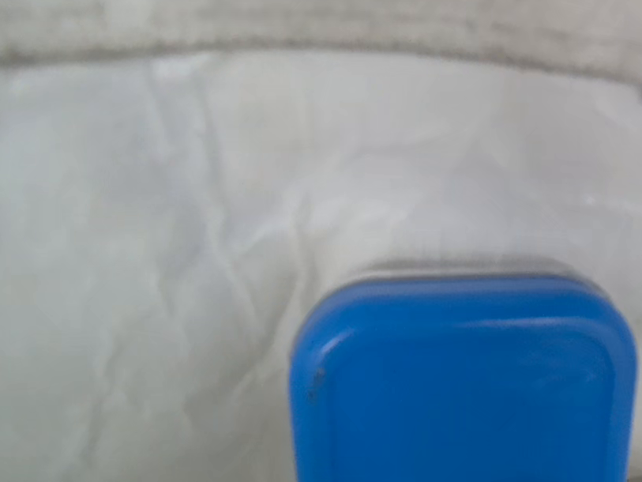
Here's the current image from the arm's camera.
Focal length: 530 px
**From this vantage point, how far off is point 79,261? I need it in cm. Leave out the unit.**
7.0

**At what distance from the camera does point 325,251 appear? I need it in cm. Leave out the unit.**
6.9

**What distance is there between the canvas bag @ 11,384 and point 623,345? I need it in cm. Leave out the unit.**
7.9

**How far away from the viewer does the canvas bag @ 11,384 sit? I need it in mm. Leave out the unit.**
80

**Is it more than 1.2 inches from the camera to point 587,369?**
yes

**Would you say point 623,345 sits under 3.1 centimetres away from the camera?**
no

